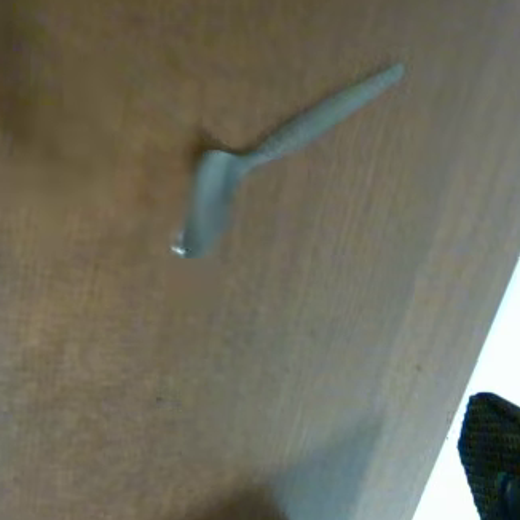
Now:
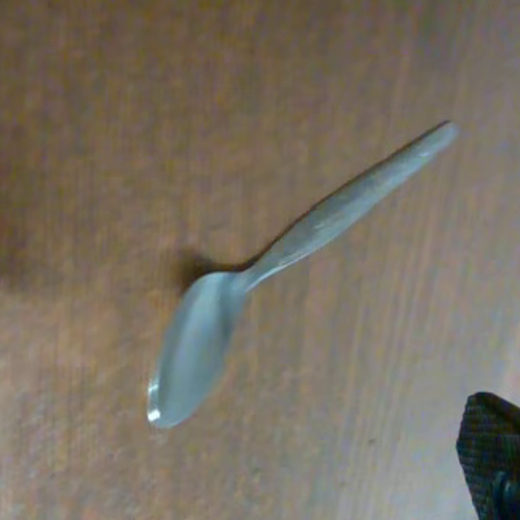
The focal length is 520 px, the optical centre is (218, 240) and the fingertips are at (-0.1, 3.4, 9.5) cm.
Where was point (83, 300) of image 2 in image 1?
[122, 156]
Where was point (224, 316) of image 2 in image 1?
[226, 192]
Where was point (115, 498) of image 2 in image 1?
[118, 345]
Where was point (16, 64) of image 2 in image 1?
out of view
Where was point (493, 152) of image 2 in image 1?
[426, 96]
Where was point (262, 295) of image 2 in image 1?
[250, 182]
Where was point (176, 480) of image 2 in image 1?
[165, 338]
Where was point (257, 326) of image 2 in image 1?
[244, 209]
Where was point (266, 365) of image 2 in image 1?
[246, 246]
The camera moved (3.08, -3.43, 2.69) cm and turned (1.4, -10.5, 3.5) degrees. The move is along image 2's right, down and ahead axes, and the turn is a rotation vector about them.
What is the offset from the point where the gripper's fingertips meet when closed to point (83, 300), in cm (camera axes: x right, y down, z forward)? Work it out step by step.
In image 1: (122, 156)
Lens distortion: small
With the camera's turn undone = (122, 156) rotated by (-1.4, 10.5, -3.5) degrees = (214, 173)
Disparity in x = 214 − 83 = 131 px
Pixels from centre = 214 − 218 = -4 px
Depth = (focal length × move right − pixels from centre × move ahead) / disparity = (520 × 3.08 − (-4) × 2.69) / 131 = (1601.6 − (-10.76)) / 131 = 1612.36 / 131 = 12.3 cm
Right of the camera = (x − centre x) × depth / focal length = (83 − 218) × 12.3 / 520 = -3.2 cm
Down from the camera = (y − centre y) × depth / focal length = (300 − 240) × 12.3 / 520 = 1.4 cm
From the fingertips = (right, down, depth) − fingertips = (-3.2, 1.4, 12.3) − (-0.1, 3.4, 9.5) = (-3.1, -2.0, 2.8) cm
Between the fingers? no
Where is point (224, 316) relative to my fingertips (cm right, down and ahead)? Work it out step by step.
In image 1: (226, 192)
Lens distortion: small
With the camera's turn undone = (226, 192) rotated by (-1.4, 10.5, -3.5) degrees = (320, 201)
Disparity in y = 201 − 316 = -115 px
Pixels from centre = 201 − 240 = -39 px
Depth = (focal length × move down − pixels from centre × move ahead) / disparity = (520 × (-3.43) − (-39) × 2.69) / (-115) = (-1783.6 − (-104.91)) / (-115) = -1678.69 / (-115) = 14.6 cm
Right of the camera = (x − centre x) × depth / focal length = (224 − 218) × 14.6 / 520 = 0.2 cm
Down from the camera = (y − centre y) × depth / focal length = (316 − 240) × 14.6 / 520 = 2.1 cm
From the fingertips = (right, down, depth) − fingertips = (0.2, 2.1, 14.6) − (-0.1, 3.4, 9.5) = (0.3, -1.3, 5.1) cm
Between the fingers? no
